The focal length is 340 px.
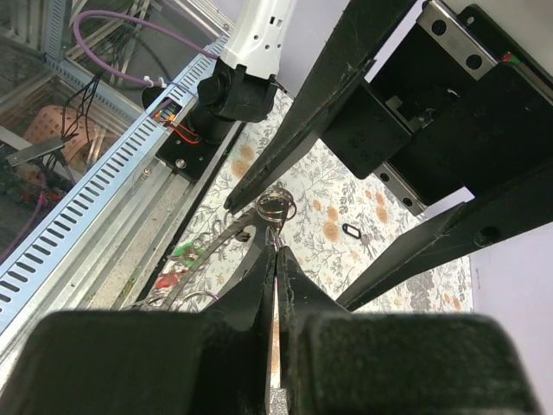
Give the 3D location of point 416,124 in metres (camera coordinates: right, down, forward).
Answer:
(0.066, -0.042, 0.164)

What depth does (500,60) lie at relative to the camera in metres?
0.124

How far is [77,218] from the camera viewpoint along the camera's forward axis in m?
0.384

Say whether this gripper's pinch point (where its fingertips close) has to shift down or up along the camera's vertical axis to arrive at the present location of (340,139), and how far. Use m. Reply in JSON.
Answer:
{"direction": "up", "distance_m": 0.059}

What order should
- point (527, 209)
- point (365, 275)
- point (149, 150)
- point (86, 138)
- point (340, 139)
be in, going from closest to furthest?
point (527, 209) → point (365, 275) → point (340, 139) → point (149, 150) → point (86, 138)

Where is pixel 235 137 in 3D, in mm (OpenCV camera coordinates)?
(-76, -127, 583)

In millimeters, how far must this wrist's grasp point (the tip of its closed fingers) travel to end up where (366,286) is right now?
44

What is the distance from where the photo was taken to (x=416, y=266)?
0.148 meters

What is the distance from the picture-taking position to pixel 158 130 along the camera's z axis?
495mm

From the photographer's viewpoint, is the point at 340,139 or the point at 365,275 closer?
the point at 365,275

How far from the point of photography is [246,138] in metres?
0.596

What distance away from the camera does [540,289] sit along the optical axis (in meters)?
0.753

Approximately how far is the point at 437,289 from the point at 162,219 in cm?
62.5

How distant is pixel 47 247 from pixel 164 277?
129mm

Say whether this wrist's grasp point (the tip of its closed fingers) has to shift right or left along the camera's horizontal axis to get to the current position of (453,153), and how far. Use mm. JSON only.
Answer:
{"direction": "right", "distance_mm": 79}

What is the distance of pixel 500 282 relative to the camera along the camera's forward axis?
836mm

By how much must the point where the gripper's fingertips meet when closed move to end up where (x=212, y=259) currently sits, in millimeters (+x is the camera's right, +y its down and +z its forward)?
(-92, 48, 315)

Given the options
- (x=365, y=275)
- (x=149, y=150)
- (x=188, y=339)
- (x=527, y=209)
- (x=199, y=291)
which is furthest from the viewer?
(x=149, y=150)

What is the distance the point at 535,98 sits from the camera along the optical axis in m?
0.121

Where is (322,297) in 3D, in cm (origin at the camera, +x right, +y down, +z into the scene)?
(1.1, 2.3, 8.9)

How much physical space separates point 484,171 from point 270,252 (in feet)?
0.327

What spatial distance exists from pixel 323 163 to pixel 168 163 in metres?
0.333

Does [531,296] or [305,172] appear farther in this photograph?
[531,296]

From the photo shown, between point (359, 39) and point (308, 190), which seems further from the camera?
point (308, 190)

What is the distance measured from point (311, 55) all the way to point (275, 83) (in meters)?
0.320

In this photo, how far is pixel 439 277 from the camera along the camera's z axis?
78.8 cm
